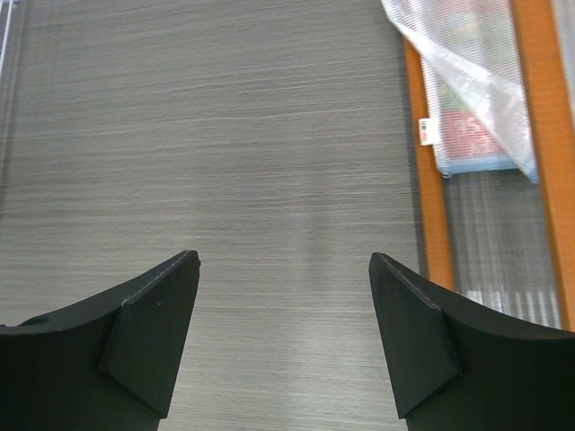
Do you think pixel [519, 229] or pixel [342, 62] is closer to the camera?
Pixel [519, 229].
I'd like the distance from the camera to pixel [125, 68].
17.5 in.
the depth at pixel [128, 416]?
3.4 in.
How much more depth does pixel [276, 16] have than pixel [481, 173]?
2.7 in.
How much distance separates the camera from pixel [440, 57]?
13.0 in.
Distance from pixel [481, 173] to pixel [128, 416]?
14.2 in.
